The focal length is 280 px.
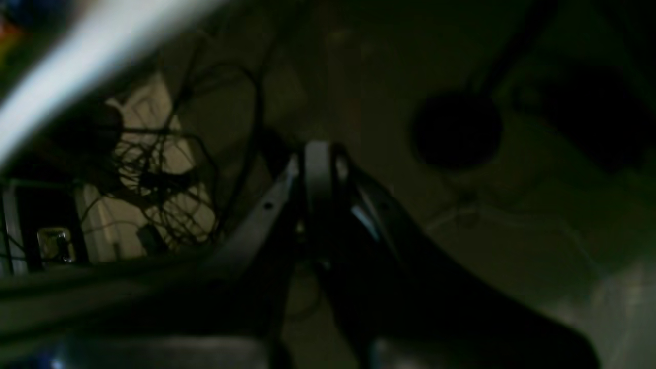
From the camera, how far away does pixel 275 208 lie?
82 mm
